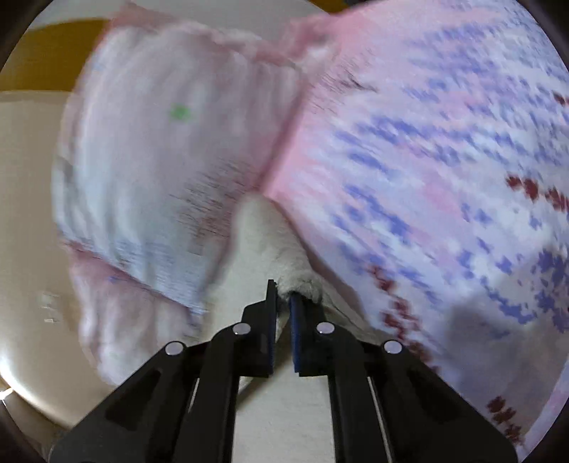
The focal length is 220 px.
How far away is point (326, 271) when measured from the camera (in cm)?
12.9

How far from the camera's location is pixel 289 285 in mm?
113

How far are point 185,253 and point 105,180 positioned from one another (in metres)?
0.151

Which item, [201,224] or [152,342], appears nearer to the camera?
[201,224]

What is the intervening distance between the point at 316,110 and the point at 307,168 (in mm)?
61

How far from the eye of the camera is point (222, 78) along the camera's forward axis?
19.8 centimetres

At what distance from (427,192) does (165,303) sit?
43.8 centimetres

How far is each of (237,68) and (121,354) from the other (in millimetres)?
567

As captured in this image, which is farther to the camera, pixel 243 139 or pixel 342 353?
pixel 243 139

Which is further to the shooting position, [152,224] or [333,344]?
[152,224]

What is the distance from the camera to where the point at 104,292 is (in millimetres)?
312

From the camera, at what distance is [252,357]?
0.224 ft

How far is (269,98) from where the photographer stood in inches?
8.58

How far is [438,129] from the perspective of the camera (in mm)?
74

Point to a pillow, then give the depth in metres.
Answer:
(159, 160), 0.203 metres

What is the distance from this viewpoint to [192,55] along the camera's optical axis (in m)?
0.182

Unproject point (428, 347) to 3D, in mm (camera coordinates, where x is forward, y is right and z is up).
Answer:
(63, 56, -45)

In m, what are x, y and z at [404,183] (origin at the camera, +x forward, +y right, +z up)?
(0.090, 0.057, 0.023)

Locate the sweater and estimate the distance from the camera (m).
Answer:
(262, 242), 0.172 m
